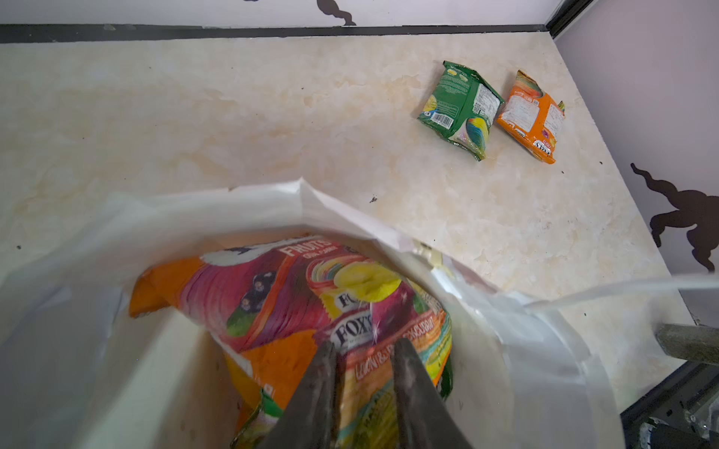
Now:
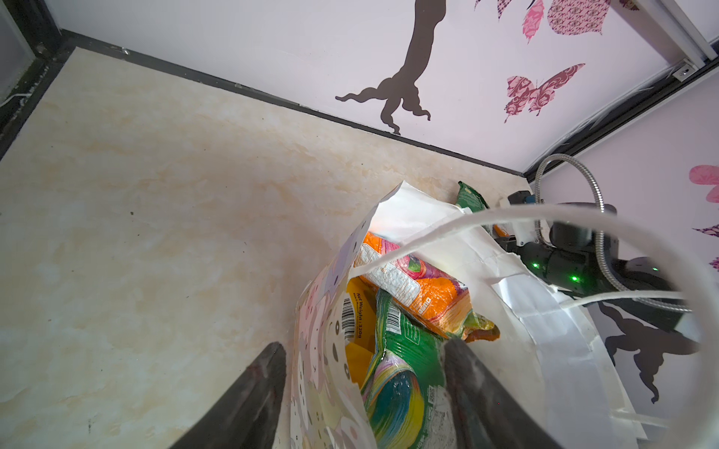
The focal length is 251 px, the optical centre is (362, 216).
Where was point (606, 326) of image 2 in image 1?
[652, 204]
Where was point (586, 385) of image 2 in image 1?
[571, 421]
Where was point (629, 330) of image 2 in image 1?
[685, 205]
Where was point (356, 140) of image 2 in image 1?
[289, 56]
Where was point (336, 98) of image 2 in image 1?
[247, 1]
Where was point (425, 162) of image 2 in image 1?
[394, 55]
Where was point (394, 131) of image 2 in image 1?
[346, 22]
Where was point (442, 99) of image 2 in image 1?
out of view
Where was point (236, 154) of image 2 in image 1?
[127, 131]
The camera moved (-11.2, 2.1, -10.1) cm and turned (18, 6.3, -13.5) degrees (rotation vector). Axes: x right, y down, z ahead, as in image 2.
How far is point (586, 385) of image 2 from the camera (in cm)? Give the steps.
In image 1: (571, 421)
Lens distortion: small, but non-square pixels can throw off triangulation
Depth ≈ 19.0 cm
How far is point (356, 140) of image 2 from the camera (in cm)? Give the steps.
In image 1: (289, 56)
Lens distortion: small, but non-square pixels can throw off triangulation
Depth ≈ 56.7 cm
